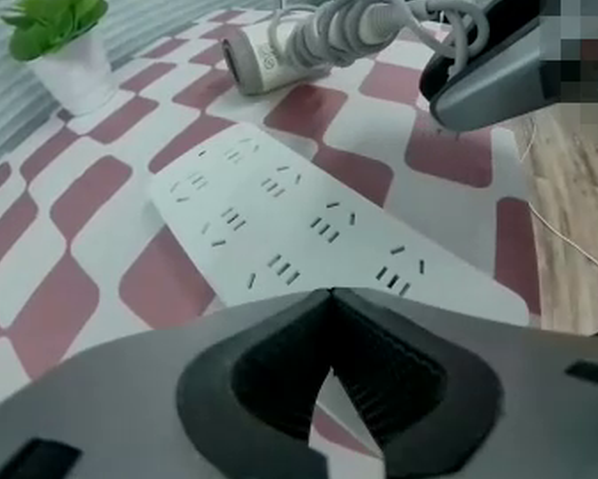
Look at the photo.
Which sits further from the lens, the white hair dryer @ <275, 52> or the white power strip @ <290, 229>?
The white hair dryer.
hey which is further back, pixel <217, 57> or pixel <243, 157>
Pixel <217, 57>.
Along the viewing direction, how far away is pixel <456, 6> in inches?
3.5 in.
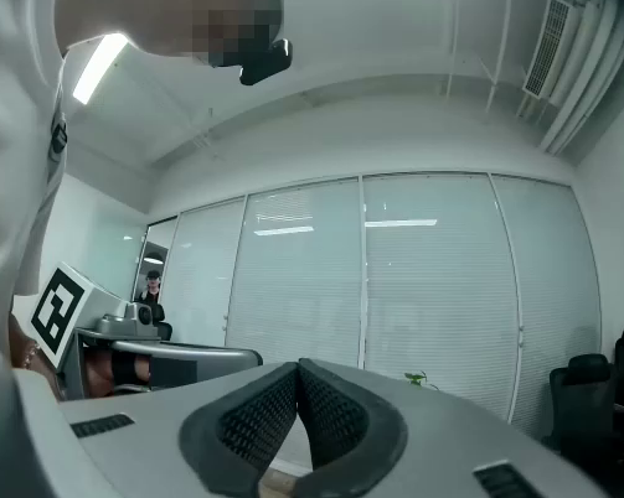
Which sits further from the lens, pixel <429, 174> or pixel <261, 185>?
Pixel <261, 185>.
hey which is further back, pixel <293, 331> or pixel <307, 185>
Pixel <307, 185>.
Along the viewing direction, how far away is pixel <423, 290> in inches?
44.2 in.
